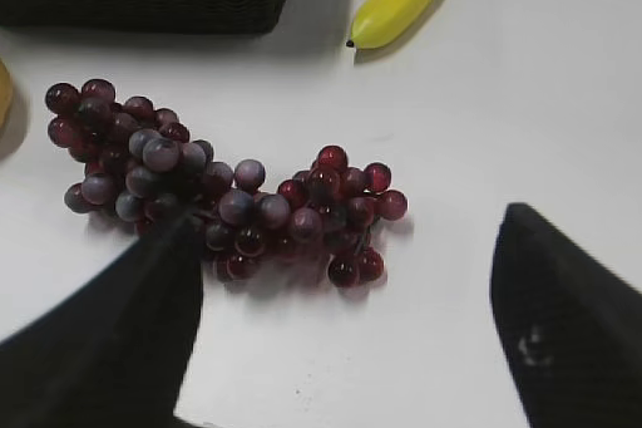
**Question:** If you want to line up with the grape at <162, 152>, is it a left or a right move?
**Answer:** Left.

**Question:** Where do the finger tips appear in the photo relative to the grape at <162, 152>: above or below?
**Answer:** Below.

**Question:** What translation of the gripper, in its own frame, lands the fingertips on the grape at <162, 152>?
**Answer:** Left 9.6 cm, then down 7.2 cm, then forward 19.3 cm.

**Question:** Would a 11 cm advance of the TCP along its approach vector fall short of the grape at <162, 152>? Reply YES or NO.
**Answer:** YES.

